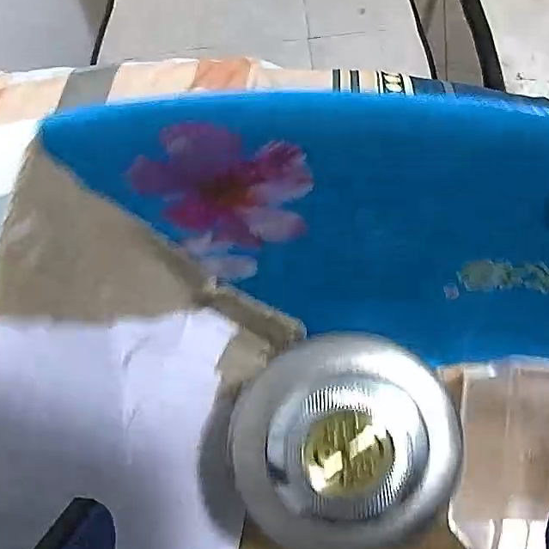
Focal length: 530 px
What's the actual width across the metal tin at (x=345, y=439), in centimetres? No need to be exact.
7 cm
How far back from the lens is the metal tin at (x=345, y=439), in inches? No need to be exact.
6 in
